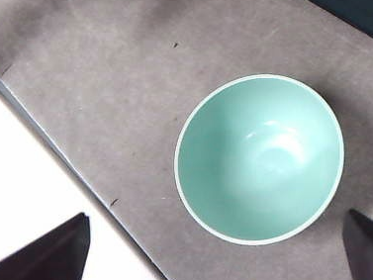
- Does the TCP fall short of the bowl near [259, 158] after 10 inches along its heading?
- no
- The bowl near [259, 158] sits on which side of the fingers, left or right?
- right
